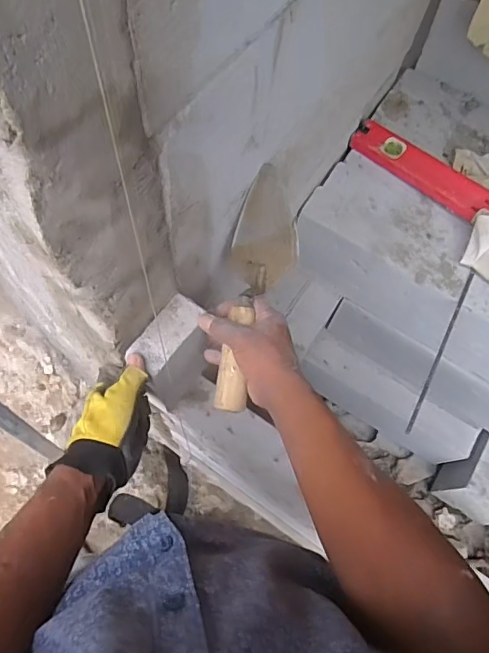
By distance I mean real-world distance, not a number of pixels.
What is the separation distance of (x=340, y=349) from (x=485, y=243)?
0.47 m

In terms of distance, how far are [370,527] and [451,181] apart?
2.395 feet

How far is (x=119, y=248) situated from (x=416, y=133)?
80.8 cm

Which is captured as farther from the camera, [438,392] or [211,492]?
[211,492]

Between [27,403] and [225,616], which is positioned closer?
[225,616]

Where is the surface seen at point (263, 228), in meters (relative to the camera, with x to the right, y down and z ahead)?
(0.022, -0.114, 0.561)

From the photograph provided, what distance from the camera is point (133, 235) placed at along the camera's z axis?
39.9cm

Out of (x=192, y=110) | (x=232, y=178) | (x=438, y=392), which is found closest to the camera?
(x=192, y=110)

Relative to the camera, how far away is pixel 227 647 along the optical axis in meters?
0.25

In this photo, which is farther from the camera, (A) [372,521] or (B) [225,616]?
(A) [372,521]

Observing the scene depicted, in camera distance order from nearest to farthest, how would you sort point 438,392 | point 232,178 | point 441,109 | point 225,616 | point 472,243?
point 225,616, point 232,178, point 472,243, point 441,109, point 438,392

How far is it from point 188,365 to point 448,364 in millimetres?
609

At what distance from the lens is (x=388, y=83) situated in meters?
0.98

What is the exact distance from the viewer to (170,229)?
0.45m

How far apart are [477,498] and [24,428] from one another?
1.03 m

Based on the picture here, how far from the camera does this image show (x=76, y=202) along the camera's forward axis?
32.2 centimetres

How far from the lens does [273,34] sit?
0.41 m

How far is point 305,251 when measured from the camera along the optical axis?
3.232ft

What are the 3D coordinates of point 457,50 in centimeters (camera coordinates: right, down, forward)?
(42.6, -55.1, 96.7)

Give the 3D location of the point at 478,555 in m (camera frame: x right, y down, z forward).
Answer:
(0.609, 0.595, 1.261)

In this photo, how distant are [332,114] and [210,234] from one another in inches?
13.37

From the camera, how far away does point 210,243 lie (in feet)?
1.90

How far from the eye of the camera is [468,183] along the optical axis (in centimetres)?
89.1
